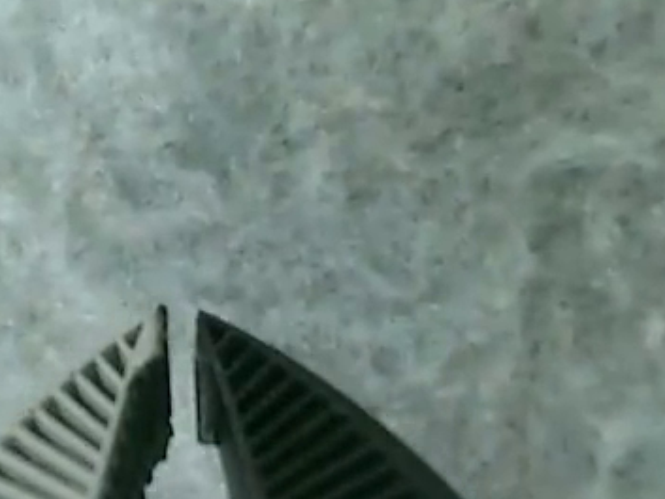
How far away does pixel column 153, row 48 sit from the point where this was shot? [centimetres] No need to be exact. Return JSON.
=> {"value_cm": 13}
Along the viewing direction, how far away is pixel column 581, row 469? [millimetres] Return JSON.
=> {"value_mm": 150}
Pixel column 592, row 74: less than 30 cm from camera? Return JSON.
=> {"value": true}
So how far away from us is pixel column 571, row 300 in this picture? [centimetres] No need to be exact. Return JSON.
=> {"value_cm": 14}
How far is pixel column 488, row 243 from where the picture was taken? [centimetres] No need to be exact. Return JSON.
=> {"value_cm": 14}
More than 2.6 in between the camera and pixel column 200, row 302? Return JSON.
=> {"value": true}
